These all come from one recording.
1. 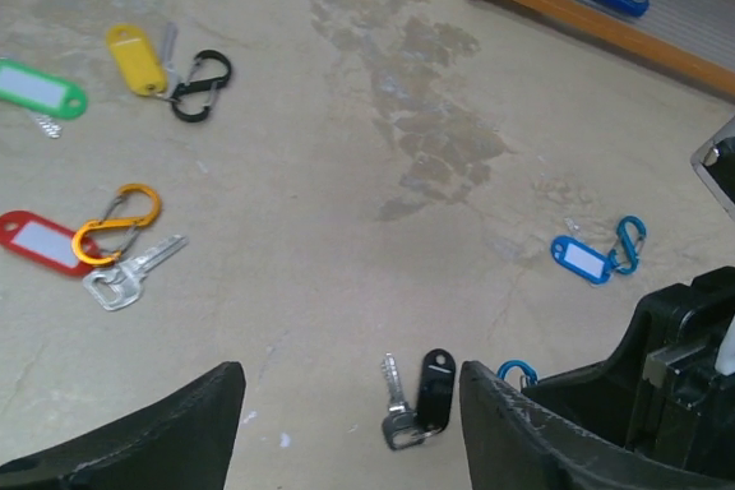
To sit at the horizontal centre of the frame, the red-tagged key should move right.
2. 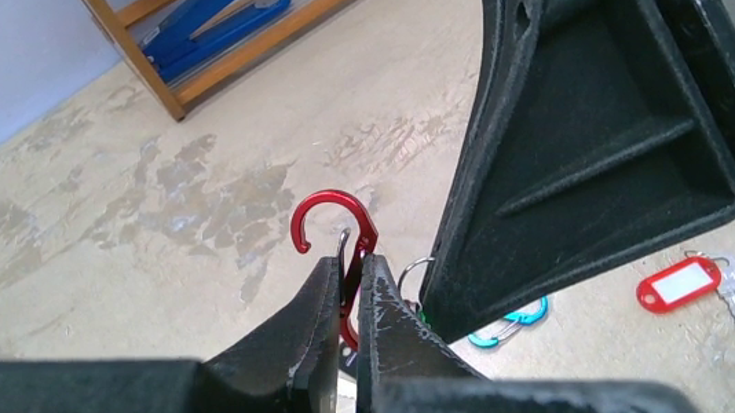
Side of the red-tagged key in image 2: right.
